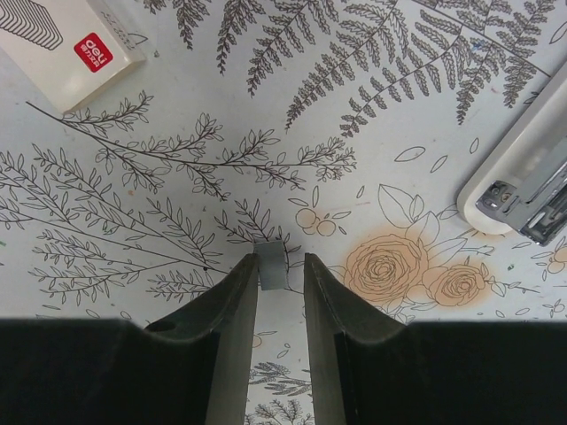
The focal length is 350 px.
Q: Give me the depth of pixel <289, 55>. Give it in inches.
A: Close to 4.7 inches.
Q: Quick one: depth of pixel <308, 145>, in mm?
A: Roughly 135 millimeters from the viewpoint.
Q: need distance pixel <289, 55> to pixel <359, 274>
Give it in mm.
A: They're about 101 millimeters apart.
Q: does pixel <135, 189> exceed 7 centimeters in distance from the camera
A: Yes
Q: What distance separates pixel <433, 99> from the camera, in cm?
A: I'd estimate 12.9 centimeters.
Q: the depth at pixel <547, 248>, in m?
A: 0.165 meters or so.
